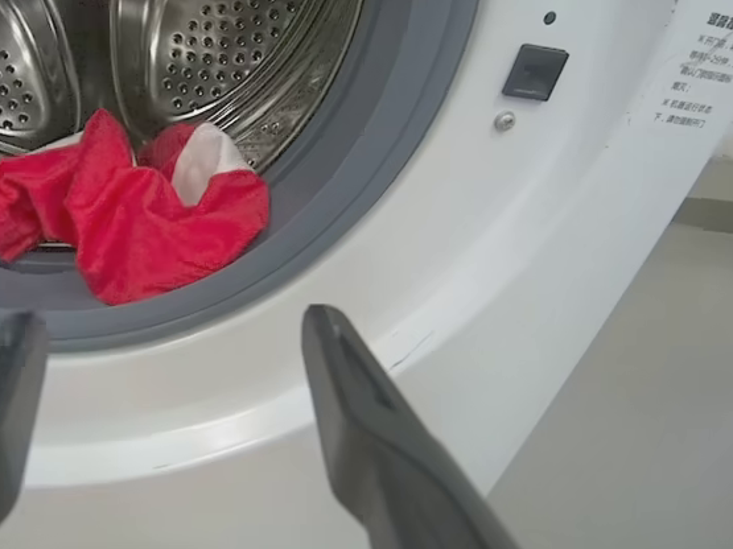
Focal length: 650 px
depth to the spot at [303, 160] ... 29.6 cm
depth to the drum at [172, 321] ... 29.5 cm
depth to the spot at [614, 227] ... 32.8 cm
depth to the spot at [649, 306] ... 118.7 cm
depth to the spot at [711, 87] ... 29.7 cm
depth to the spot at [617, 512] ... 76.8 cm
